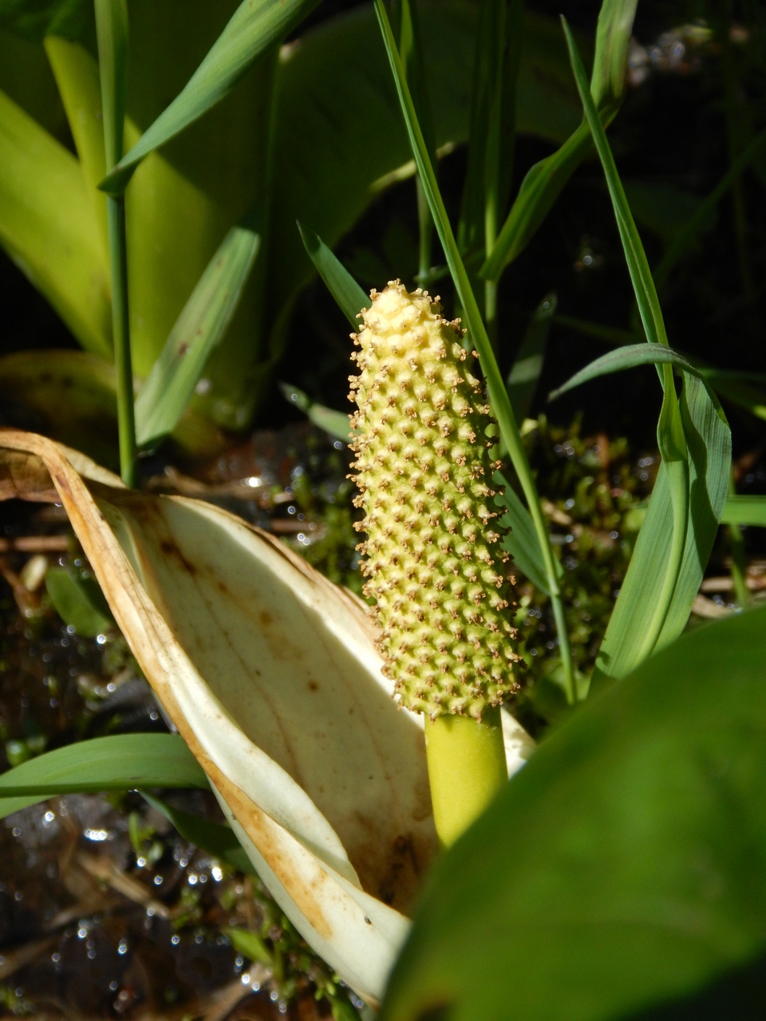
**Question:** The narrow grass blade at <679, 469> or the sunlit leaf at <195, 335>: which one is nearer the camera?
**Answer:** the narrow grass blade

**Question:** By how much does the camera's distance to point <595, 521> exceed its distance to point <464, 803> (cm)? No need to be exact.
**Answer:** About 15 cm further away.

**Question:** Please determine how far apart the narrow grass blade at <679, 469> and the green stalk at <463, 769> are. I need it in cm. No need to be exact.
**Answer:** Approximately 7 cm.

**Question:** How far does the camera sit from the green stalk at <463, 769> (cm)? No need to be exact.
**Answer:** Maybe 25 cm.

